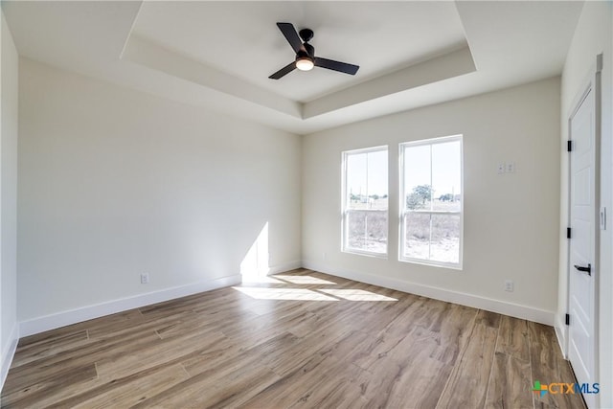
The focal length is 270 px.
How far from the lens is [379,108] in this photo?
154 inches

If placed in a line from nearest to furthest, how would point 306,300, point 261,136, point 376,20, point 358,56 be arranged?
1. point 376,20
2. point 358,56
3. point 306,300
4. point 261,136

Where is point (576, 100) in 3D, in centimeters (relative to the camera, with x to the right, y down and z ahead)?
(212, -82, 211)

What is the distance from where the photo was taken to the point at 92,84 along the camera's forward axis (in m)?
3.03

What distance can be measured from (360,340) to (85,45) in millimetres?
3720

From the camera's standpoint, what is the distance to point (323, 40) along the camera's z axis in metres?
2.74

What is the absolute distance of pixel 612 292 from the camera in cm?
133

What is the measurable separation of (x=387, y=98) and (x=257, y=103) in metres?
1.76

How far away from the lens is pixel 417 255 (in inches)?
158

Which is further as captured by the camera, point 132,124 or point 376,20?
point 132,124

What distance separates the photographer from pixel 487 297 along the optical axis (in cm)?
334

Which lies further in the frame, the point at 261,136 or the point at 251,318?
the point at 261,136

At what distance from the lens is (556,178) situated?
2896mm

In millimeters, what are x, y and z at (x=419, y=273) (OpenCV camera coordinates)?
(1639, 1004, 3918)

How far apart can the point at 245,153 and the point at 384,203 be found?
2.45 m

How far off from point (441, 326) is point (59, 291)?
4.10 metres

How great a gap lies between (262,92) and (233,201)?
68.6 inches

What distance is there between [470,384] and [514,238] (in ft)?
6.33

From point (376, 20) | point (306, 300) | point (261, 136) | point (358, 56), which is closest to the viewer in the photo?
point (376, 20)

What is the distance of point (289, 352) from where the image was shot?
241cm

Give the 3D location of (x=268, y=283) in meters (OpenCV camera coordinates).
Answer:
(-0.63, 1.30, 4.47)

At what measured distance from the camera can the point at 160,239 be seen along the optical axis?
3576 mm

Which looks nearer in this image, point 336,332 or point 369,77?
point 336,332
